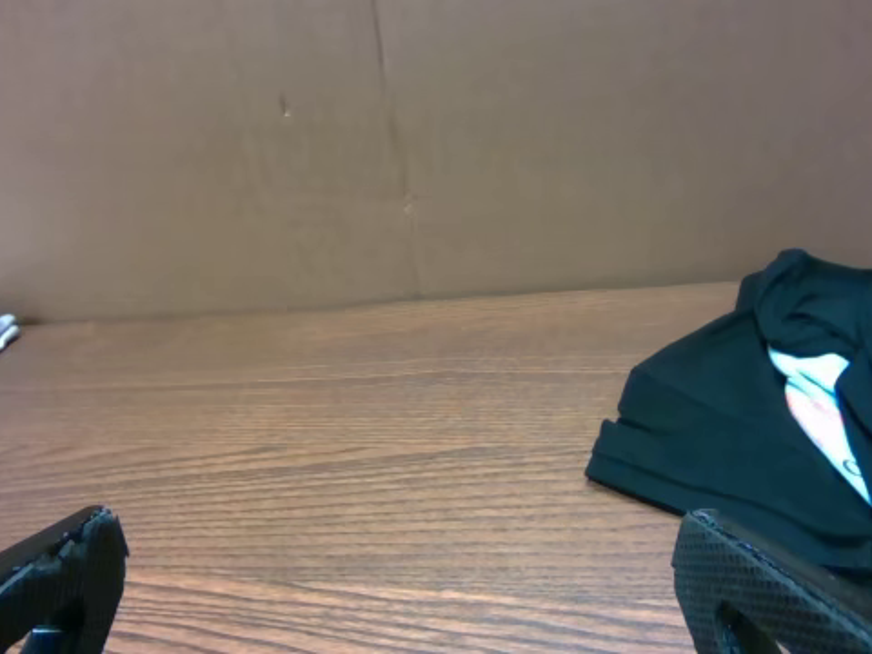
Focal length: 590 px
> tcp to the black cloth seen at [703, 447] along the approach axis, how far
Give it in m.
around 0.225 metres
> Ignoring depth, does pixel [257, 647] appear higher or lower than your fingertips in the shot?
lower
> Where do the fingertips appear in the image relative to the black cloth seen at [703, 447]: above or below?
below
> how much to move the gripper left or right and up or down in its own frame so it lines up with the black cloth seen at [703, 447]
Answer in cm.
right 18.6 centimetres, down 14.7 centimetres
